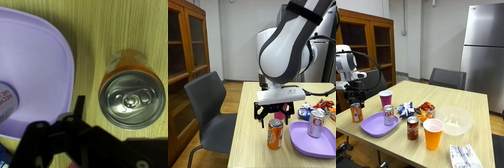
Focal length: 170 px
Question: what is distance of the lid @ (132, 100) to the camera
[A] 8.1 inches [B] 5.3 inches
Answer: B

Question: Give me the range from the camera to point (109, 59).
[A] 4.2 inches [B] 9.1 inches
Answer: B

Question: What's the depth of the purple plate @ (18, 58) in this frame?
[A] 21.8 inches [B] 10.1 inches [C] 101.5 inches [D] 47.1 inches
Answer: B

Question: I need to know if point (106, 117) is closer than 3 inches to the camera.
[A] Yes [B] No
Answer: B

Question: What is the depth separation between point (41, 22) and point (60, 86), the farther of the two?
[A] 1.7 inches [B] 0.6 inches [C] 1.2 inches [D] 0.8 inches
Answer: A

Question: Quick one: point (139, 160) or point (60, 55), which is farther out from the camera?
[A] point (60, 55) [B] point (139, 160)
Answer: A

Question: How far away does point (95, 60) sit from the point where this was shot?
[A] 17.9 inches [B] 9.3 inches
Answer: B

